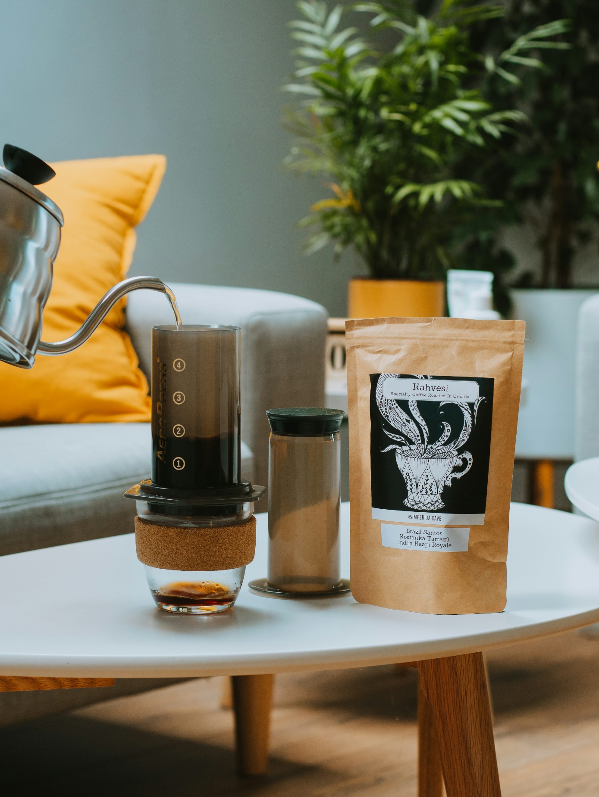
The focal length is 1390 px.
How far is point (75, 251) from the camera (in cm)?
196.4
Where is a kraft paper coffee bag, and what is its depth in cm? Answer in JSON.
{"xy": [432, 459], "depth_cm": 101.5}
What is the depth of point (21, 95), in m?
2.516
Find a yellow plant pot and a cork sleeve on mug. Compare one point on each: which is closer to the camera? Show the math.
Yellow plant pot: at (395, 298), depth ~ 256.8 cm
Cork sleeve on mug: at (196, 546), depth ~ 100.4 cm
Depths: 100.4 < 256.8
Closer to the camera: cork sleeve on mug
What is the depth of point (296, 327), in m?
1.898
